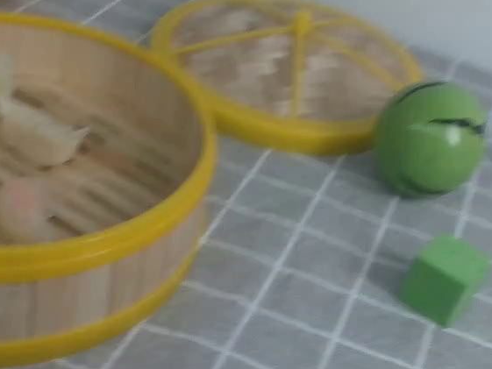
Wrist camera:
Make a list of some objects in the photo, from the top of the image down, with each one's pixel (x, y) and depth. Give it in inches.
1. green round object: [429, 136], 20.3 in
2. green cube: [443, 280], 17.7 in

